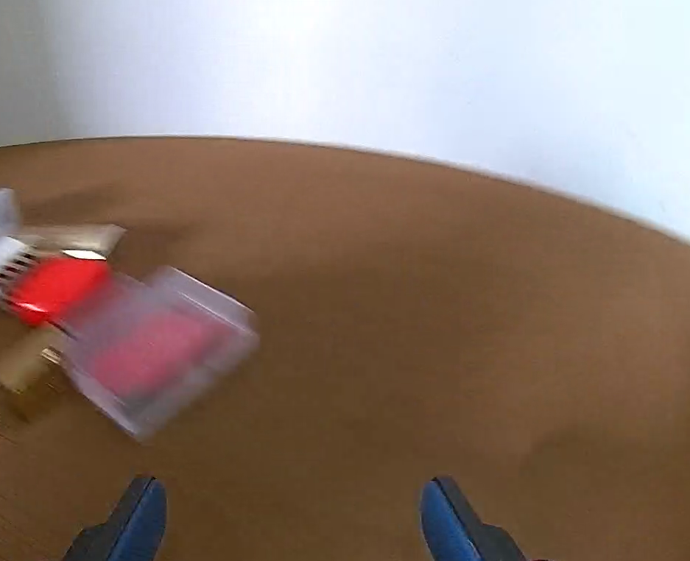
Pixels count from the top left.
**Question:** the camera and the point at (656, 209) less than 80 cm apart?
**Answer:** yes

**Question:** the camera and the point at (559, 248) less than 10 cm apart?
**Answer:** no

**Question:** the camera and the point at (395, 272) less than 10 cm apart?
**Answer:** no

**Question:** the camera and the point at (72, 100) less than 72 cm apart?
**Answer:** yes

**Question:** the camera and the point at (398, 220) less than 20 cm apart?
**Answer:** no

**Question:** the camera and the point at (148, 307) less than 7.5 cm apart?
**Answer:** no

